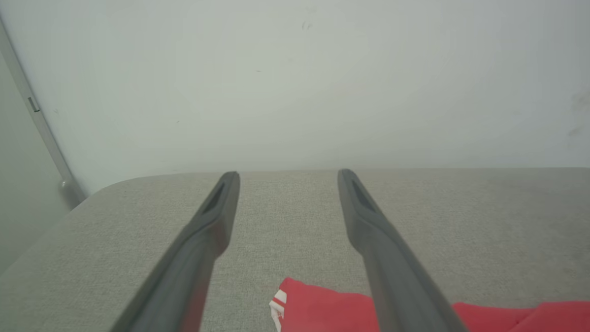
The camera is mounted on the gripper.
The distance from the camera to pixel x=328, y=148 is 0.650 meters.
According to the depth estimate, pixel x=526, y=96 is 0.582 meters from the camera.
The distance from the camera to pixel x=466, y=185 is 0.418 meters.
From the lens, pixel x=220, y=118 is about 0.614 meters away.
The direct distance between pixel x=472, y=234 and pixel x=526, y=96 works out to 0.514 meters.
